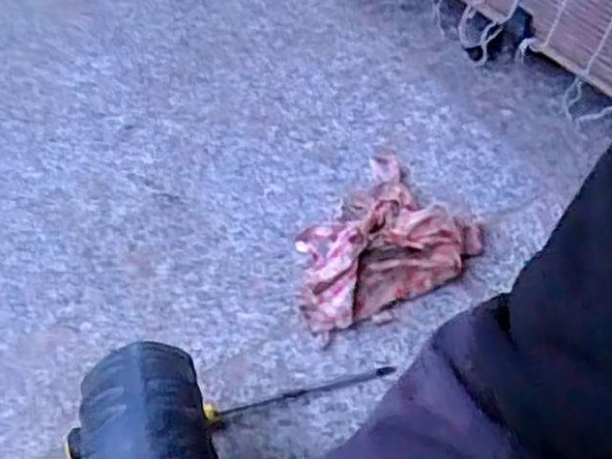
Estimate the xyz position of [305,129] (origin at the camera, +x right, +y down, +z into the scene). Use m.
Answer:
(-0.001, -0.101, 0.759)

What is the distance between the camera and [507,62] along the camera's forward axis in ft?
2.64

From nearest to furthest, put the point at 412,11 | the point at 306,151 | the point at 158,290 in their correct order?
1. the point at 158,290
2. the point at 306,151
3. the point at 412,11

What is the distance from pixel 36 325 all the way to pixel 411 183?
0.36 meters

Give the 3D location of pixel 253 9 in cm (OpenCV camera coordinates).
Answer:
(-6.1, -25.5, 86.6)

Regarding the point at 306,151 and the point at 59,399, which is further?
the point at 306,151

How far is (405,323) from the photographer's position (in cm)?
61.6

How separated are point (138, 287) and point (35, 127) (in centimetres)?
22.7

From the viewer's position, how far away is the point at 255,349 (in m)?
0.60

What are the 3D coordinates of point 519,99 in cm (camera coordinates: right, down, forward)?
(22.4, -13.7, 78.7)

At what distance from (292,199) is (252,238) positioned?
0.194 feet

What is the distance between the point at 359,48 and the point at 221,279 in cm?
33.4

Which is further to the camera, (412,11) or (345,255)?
(412,11)

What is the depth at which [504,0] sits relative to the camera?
764mm

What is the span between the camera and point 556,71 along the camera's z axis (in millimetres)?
790

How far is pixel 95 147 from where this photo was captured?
73.8 centimetres

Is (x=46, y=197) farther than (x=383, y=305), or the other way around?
(x=46, y=197)

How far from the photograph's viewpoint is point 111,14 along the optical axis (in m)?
0.85

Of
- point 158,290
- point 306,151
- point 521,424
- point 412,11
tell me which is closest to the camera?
point 521,424

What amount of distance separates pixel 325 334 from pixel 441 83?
33.2 centimetres

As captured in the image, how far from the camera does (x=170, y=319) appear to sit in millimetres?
617

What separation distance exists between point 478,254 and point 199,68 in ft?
1.21

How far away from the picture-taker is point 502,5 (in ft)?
2.52
